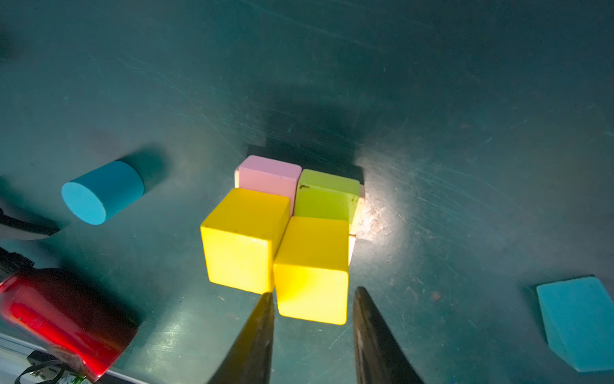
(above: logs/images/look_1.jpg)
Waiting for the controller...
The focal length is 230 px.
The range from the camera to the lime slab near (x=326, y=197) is 4.3 inches.
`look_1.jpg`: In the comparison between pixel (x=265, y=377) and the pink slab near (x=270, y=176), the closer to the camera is pixel (x=265, y=377).
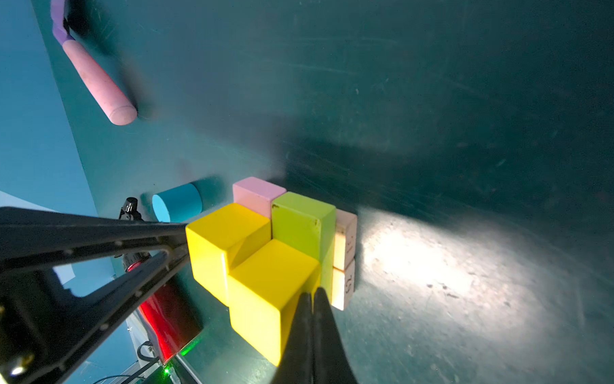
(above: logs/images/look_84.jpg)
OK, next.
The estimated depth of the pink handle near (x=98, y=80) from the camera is 8.9 inches.
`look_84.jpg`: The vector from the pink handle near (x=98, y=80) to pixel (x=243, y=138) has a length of 7.7 inches.
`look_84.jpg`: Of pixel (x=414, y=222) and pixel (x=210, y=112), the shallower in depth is pixel (x=414, y=222).
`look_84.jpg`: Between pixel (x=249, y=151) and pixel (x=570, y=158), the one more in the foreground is pixel (x=570, y=158).
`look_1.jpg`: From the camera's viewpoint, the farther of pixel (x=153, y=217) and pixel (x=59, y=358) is pixel (x=59, y=358).
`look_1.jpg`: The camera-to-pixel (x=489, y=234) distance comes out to 5.3 inches.
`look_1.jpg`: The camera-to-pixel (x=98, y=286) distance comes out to 9.7 inches.
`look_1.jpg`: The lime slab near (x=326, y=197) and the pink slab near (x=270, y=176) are 1.1 inches apart.
